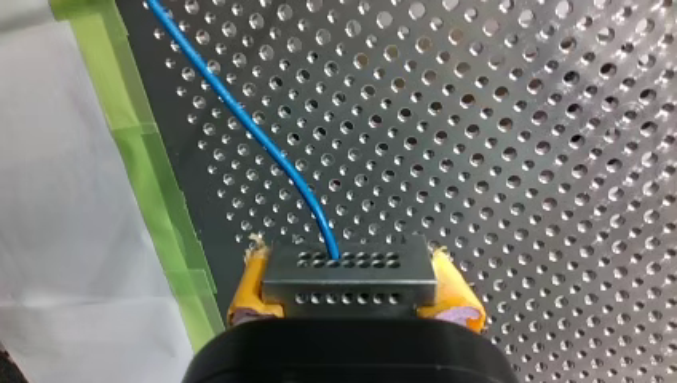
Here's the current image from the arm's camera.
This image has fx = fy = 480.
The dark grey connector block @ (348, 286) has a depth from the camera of 4.2 in.
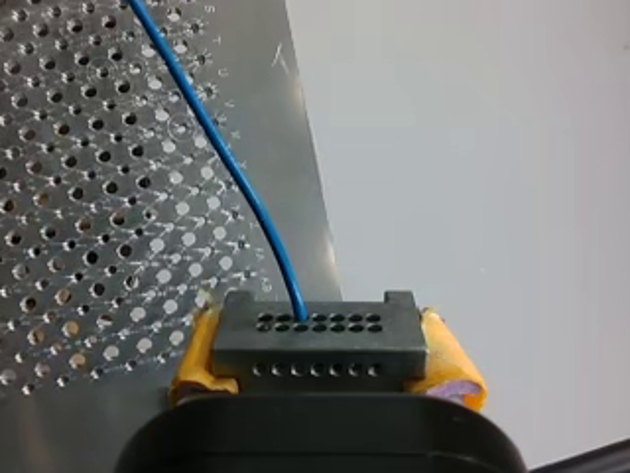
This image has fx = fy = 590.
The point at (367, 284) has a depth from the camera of 42.3 in.
